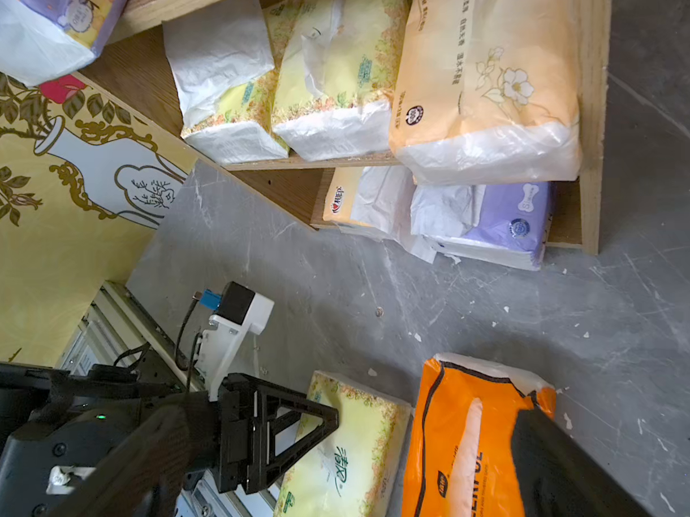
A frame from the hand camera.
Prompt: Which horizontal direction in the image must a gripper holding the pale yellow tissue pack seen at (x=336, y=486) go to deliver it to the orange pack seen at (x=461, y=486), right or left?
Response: right

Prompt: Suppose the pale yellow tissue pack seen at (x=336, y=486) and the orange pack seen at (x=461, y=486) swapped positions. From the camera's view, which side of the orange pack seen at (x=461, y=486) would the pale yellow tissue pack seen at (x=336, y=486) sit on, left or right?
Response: right

